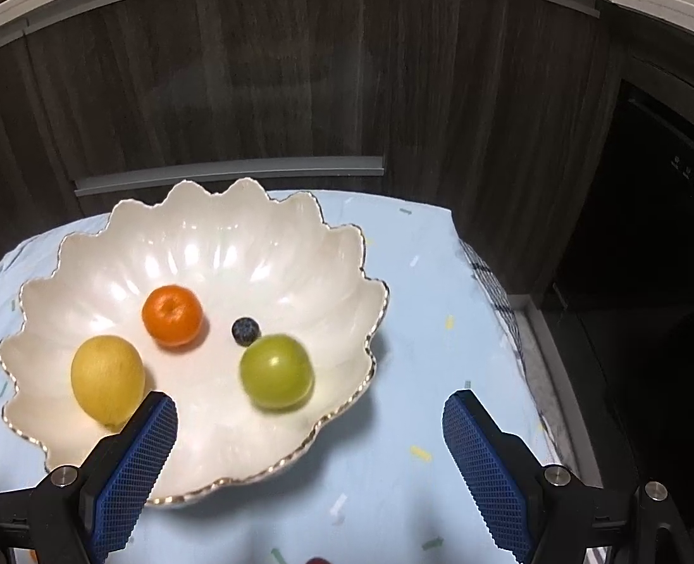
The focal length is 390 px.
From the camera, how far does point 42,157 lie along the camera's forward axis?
53.5 centimetres

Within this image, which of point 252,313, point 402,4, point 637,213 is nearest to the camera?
point 252,313

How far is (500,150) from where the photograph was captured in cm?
61.2

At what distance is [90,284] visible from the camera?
0.942 feet

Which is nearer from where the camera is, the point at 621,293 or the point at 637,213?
the point at 637,213

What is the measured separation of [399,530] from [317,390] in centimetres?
10.4

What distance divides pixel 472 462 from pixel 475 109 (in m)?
0.593

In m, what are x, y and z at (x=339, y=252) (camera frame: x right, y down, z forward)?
(-0.006, -0.022, 0.290)

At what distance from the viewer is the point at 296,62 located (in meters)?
0.498

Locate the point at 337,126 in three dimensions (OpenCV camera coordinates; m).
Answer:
(-0.011, -0.241, 0.576)

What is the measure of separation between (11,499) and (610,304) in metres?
0.760

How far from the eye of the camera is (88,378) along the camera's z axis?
201 millimetres

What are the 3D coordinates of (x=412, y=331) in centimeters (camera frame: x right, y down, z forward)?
(5.1, 3.8, 29.9)

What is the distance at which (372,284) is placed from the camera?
254mm

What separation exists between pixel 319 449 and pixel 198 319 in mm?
128

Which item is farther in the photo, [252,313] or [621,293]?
[621,293]

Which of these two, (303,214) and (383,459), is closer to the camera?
(383,459)

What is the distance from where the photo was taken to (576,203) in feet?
2.140

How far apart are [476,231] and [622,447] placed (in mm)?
499

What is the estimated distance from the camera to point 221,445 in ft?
0.737

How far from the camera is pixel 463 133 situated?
1.934 feet

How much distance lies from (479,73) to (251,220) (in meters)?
0.434

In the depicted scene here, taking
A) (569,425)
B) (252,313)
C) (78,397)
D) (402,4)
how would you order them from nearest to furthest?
1. (78,397)
2. (252,313)
3. (402,4)
4. (569,425)
